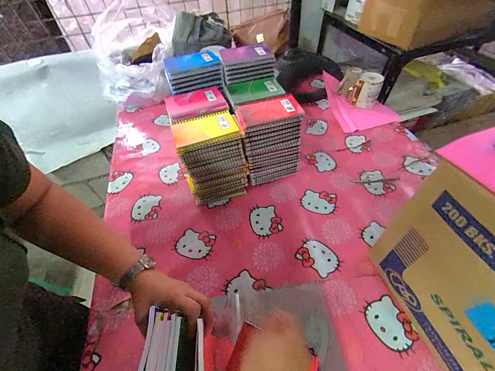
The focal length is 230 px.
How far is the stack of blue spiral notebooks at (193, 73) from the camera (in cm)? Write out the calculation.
Endpoints: (165, 75), (222, 68)
Actual size ≈ 14.9 cm
Size in pixels = √((222 − 165)² + (75 − 68)²) = 57 px
Distance = focal length × actual size / size in pixels = 230 × 14.9 / 57 = 60.1 cm
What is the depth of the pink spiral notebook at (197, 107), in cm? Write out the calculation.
Endpoints: (166, 111), (224, 97)
Actual size ≈ 14.1 cm
Size in pixels = √((224 − 166)² + (111 − 97)²) = 60 px
Distance = focal length × actual size / size in pixels = 230 × 14.1 / 60 = 54.0 cm
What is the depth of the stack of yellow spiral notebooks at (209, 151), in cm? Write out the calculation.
Endpoints: (202, 116), (223, 199)
Actual size ≈ 20.8 cm
Size in pixels = √((223 − 202)² + (199 − 116)²) = 86 px
Distance = focal length × actual size / size in pixels = 230 × 20.8 / 86 = 55.6 cm
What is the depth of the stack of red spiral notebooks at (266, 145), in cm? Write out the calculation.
Endpoints: (267, 99), (281, 178)
Actual size ≈ 20.6 cm
Size in pixels = √((281 − 267)² + (178 − 99)²) = 80 px
Distance = focal length × actual size / size in pixels = 230 × 20.6 / 80 = 59.2 cm
